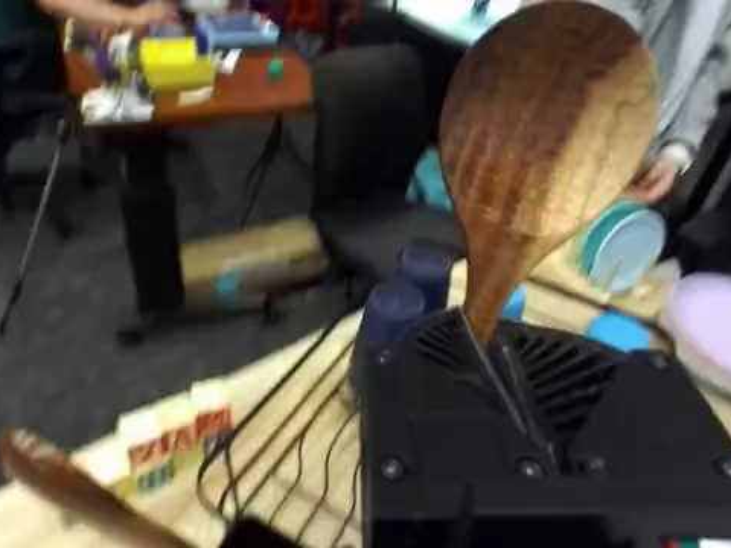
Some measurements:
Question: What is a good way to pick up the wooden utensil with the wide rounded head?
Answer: Grip it firmly by its narrow handle.

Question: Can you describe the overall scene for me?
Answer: A black gripper holds a wooden utensil above a light wooden work surface with cups, dishes and a wire rack on it. Behind it is an indoor workspace with dark carpet, an office chair and a desk with assorted items on top. Parts of people can be seen near the top of the view, and much of the picture is blurry.

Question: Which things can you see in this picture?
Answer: A wooden utensil, a black gripper, dark blue cups, a wire rack, small boxes with red markings, teal and pale blue round dishes, a pale purple round item, an office chair, a cardboard box and a cluttered desk.

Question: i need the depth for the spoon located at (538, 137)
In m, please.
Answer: roughly 0.18 metres

